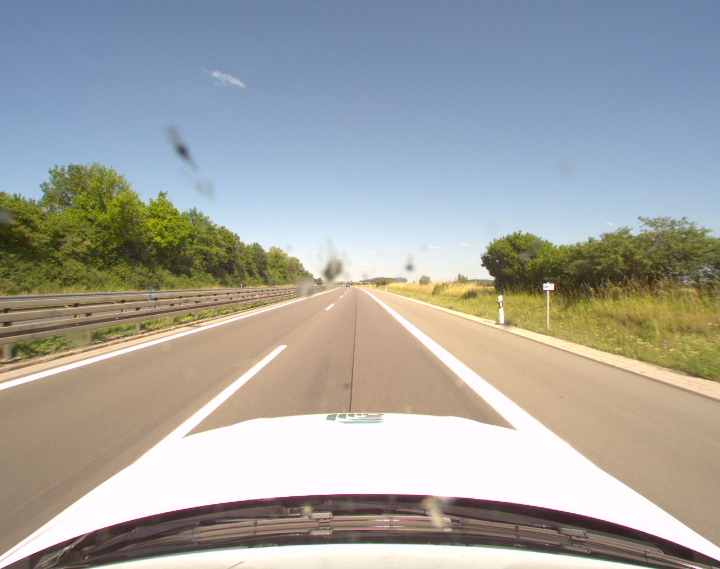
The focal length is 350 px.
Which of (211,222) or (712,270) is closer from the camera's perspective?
(712,270)

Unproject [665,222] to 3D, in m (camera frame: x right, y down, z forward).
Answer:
(10.44, -2.09, 12.39)

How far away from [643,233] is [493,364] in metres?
9.75

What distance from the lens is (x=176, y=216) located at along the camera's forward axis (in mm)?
48893

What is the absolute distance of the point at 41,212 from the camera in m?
30.5

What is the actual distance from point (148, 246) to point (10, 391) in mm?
50924

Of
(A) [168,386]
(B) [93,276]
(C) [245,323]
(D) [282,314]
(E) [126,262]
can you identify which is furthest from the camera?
(E) [126,262]

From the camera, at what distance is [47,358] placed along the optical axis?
23.1 ft

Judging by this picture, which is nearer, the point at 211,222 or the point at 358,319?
the point at 358,319

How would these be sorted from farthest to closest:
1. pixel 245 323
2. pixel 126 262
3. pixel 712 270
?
pixel 126 262
pixel 245 323
pixel 712 270

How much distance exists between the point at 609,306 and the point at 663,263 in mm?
2038

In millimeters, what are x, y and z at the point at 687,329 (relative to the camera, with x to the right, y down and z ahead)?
(7627, 1022, 8498)

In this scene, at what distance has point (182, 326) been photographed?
1260 centimetres

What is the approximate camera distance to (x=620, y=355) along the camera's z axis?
7.61m

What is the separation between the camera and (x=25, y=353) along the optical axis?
6.95 m

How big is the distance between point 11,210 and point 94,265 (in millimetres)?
9318

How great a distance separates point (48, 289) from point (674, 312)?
36.8 metres

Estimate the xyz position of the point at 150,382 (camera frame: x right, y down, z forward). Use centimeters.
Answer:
(-335, 153, 553)

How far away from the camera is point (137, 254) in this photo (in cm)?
4420

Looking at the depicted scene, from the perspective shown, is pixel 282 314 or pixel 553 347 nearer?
pixel 553 347

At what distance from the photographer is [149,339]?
32.5ft

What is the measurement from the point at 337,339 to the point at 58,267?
104 feet

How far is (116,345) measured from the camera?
8.92 metres
